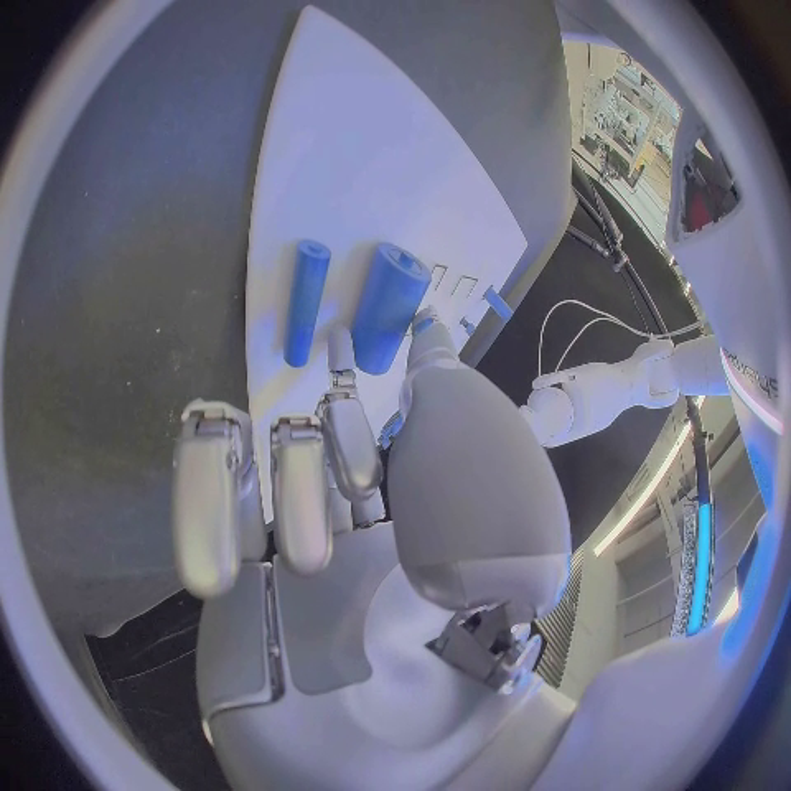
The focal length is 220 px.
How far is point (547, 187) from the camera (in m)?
0.198
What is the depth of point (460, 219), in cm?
14.1
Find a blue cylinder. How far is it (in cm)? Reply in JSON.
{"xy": [312, 267], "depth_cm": 8.3}
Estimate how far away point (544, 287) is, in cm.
59.1
